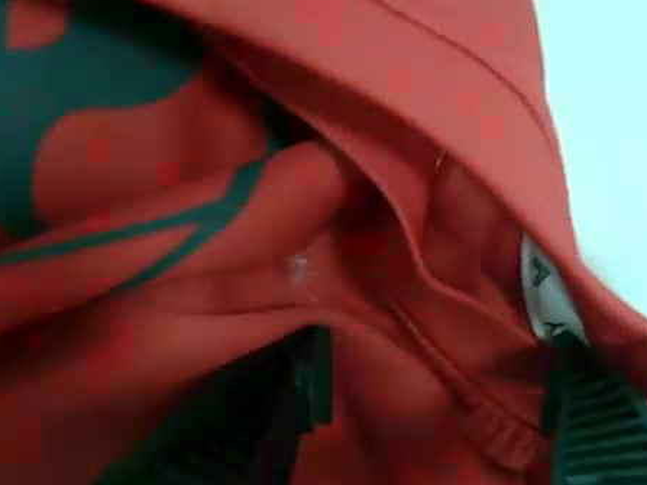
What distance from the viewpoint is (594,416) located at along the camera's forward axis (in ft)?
0.319

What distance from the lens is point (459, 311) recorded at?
122 millimetres

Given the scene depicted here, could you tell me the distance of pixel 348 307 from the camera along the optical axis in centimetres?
12.8

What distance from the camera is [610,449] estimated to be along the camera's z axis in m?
0.090

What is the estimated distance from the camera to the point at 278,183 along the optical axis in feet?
0.376

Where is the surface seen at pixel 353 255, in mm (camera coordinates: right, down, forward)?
(6, 3, 127)

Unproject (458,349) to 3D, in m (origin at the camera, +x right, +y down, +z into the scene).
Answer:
(0.026, 0.021, 0.125)

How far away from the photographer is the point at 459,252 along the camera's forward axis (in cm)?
12.4

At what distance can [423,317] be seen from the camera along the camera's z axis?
12.5 cm

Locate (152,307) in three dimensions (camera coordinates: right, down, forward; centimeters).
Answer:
(-3.1, 1.2, 12.3)

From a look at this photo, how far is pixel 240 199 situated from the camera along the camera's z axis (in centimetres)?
11.5

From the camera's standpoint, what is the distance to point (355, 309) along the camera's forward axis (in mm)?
128

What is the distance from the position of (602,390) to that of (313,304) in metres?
0.054
